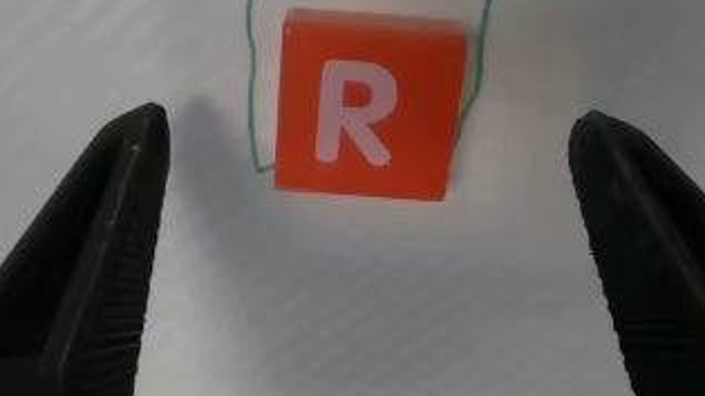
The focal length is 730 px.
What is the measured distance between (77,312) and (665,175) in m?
0.080

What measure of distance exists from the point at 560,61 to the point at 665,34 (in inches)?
0.73

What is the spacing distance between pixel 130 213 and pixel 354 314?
2.59 inches

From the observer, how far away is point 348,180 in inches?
4.89

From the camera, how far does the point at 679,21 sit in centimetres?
12.9

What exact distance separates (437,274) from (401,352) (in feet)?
0.064

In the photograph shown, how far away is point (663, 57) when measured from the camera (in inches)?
5.17

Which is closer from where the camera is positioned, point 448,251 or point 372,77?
point 372,77

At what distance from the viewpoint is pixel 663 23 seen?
12.9 centimetres

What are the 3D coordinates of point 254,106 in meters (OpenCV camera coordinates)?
(-0.018, -0.017, 0.132)

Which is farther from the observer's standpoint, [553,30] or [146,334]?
[146,334]

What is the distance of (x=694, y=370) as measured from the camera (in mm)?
87

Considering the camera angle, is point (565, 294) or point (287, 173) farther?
point (565, 294)

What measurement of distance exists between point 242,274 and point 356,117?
0.046 meters

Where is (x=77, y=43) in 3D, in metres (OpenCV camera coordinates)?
(-0.050, -0.028, 0.127)

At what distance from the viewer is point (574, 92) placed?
13.3 cm

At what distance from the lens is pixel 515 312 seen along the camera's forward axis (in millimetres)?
151

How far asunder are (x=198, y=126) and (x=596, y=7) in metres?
0.074

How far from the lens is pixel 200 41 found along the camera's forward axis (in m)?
0.127

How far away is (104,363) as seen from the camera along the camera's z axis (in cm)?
8.4

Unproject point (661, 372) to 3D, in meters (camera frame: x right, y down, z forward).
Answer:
(0.039, 0.022, 0.095)
